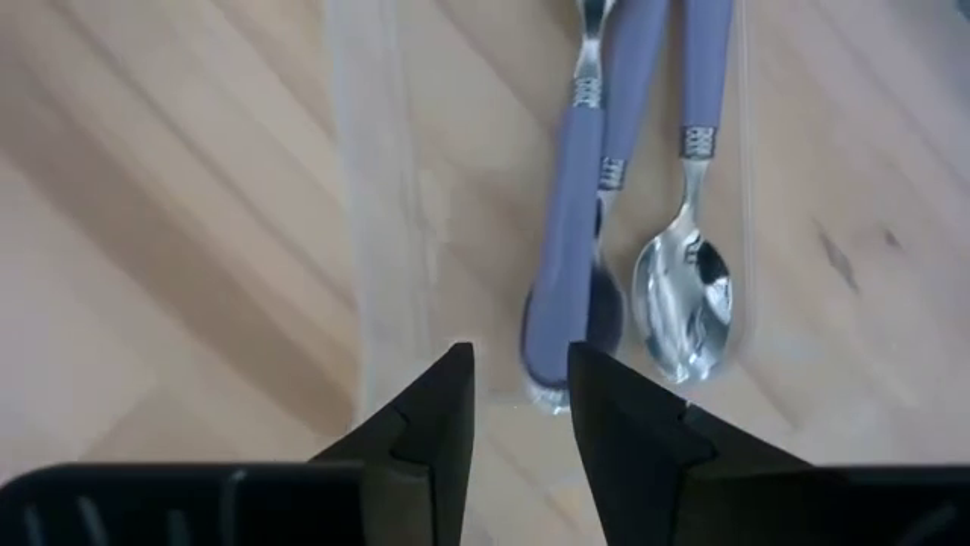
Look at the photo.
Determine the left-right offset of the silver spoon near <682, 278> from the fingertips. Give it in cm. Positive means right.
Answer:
6.2
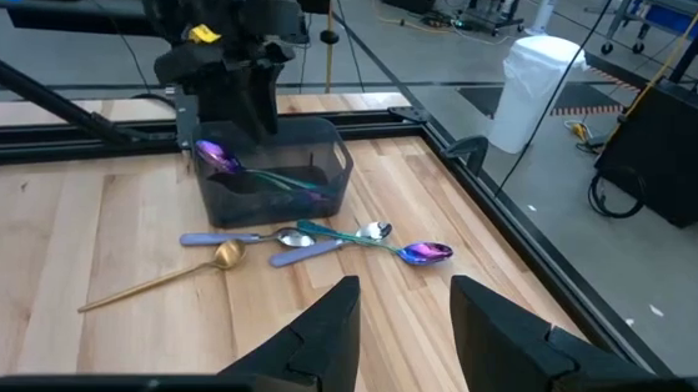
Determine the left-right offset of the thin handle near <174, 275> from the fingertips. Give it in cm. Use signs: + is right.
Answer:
-23.8
